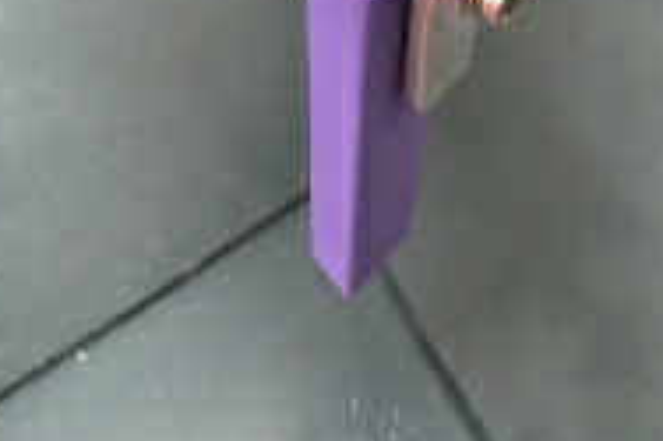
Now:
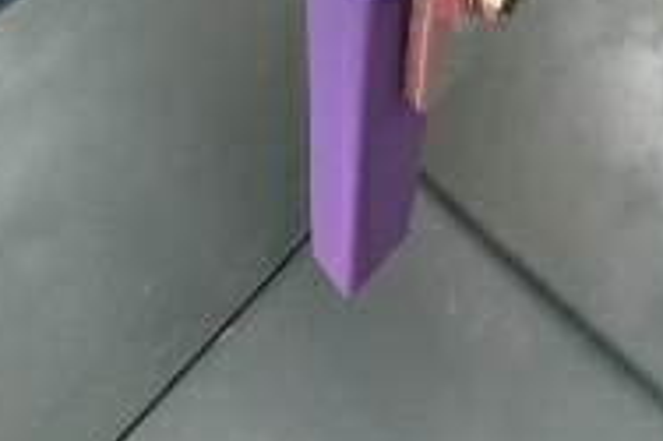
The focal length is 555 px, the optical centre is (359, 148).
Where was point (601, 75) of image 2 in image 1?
[589, 162]
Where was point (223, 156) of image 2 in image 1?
[104, 141]
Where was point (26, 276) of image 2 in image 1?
out of view
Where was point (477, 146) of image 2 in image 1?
[425, 210]
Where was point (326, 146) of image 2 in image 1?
moved
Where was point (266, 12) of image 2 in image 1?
out of view
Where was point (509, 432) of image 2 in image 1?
out of view
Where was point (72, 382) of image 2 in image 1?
out of view
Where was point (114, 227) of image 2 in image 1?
out of view
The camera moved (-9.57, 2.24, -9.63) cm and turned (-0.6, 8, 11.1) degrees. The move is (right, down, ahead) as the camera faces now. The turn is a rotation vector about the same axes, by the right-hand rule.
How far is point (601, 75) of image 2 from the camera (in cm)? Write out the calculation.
Same point in image 1: (589, 162)
Lens distortion: small, but non-square pixels can throw off triangulation
Depth by eye ~ 39.1 cm
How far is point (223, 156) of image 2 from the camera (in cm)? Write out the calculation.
Same point in image 1: (104, 141)
Lens distortion: small
With the camera's turn undone = (104, 141) rotated by (0.6, -8, -11.1) degrees = (7, 195)
Shift in x = 7 - 223 = -216 px
Pixels from centre = 7 - 359 = -352 px
Depth = (focal length * move right - pixels from centre * move ahead) / shift = (555 * (-9.57) - (-352) * (-9.63)) / (-216) = (-5311.35 - 3389.76) / (-216) = -8701.11 / (-216) = 40.3 cm
